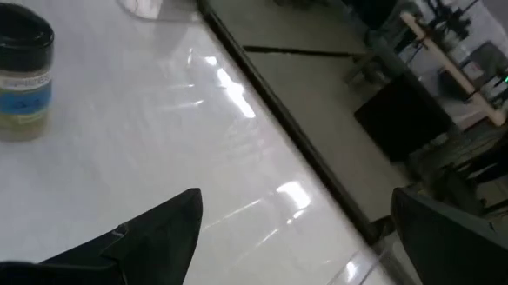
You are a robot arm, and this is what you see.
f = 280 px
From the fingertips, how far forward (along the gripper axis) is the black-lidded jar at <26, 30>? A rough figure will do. Approximately 4 inches.
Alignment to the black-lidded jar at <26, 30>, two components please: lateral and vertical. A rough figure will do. Go 7 inches to the left and 3 inches up.
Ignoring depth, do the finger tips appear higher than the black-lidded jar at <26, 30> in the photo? No.
